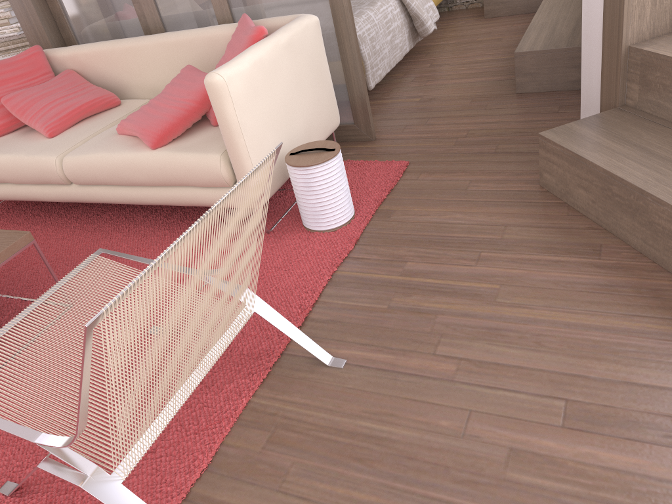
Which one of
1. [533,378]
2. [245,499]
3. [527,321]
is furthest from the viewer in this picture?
[527,321]

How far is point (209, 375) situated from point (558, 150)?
5.06 ft

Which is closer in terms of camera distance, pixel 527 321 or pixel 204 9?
pixel 527 321

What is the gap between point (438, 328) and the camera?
1872 millimetres

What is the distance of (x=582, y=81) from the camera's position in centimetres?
262

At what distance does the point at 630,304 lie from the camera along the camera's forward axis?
5.83ft

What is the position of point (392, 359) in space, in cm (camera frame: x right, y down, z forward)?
(17, 33, 180)

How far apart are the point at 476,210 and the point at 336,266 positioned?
0.64 meters

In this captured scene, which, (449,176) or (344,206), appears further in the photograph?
(449,176)

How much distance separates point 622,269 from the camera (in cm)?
192

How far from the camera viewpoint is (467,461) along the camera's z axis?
1450 mm

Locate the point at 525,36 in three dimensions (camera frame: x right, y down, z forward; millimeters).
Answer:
(1131, -1283, 3464)

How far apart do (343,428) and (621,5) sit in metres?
1.86

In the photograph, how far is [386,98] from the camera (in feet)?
12.4

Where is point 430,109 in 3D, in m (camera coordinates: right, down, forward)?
(0.57, -0.85, 3.47)

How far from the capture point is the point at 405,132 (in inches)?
128

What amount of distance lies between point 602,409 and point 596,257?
2.20ft

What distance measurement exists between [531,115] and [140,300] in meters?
2.60

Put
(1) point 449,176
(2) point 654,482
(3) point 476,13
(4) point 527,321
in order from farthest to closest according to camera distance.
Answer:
(3) point 476,13
(1) point 449,176
(4) point 527,321
(2) point 654,482

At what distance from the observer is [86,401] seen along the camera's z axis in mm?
1146

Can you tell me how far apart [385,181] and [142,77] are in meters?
1.60

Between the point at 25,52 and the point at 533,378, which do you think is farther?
the point at 25,52

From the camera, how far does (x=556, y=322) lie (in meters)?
1.78
